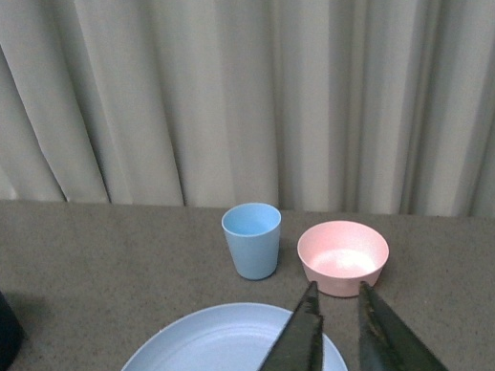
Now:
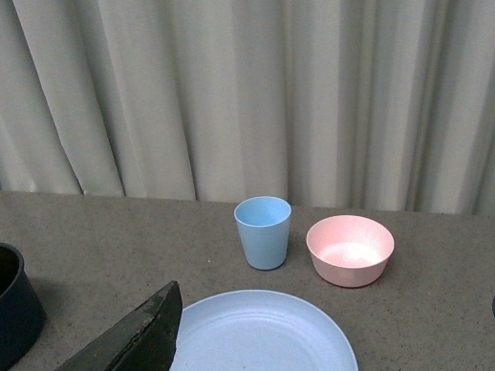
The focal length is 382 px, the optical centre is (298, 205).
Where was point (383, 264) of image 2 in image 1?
[378, 272]
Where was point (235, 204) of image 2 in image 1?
[224, 210]
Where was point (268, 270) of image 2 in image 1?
[258, 279]
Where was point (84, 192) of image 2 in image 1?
[67, 199]
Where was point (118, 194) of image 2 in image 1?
[103, 201]
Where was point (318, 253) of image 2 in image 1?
[310, 262]
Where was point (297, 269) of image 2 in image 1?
[289, 278]
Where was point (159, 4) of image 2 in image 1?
[139, 3]
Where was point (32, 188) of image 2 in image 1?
[13, 196]
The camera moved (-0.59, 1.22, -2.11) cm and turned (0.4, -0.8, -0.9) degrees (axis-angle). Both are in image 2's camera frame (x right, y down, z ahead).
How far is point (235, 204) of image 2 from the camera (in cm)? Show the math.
Match in image 1: (224, 210)
Lens distortion: small
Without the rotation = (224, 210) rotated by (-0.4, 0.8, 0.9) degrees = (229, 212)
Shift in y = 212 - 204 = 8 px, too small to triangulate
Depth by eye ≈ 69.8 cm
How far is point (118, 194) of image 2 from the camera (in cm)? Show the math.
Match in image 1: (103, 201)
Lens distortion: small
Without the rotation = (103, 201) rotated by (-0.4, 0.8, 0.9) degrees = (110, 201)
Shift in x = 110 - 118 = -8 px, too small to triangulate
Depth by eye ≈ 73.6 cm
